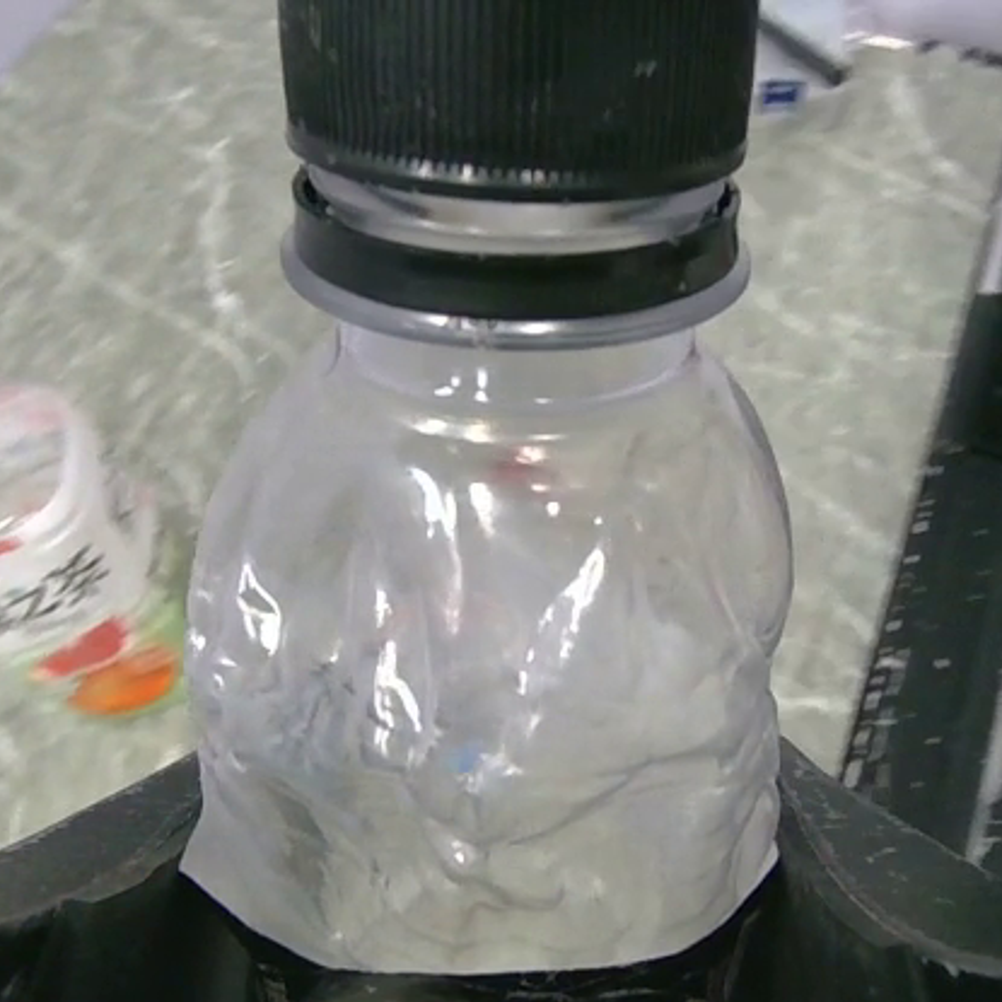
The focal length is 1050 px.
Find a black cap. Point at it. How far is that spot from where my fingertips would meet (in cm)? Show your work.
Where the fingertips would meet: pixel (524, 708), depth ≈ 14.9 cm
Black cap: pixel (467, 97), depth ≈ 6.6 cm
Ahead = object depth − fingertip depth = 6.6 − 14.9 = -8.3 cm
Right of the fingertips ≈ 0.0 cm
Down from the fingertips ≈ -4.8 cm
Distance = √(ahead² + right² + down²) = √((-8.3)² + 0.0² + (-4.8)²) = 9.6 cm
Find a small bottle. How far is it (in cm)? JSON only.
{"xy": [10, 529], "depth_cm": 38.0}
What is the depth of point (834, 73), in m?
0.65
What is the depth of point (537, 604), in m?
0.08
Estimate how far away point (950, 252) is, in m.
0.64
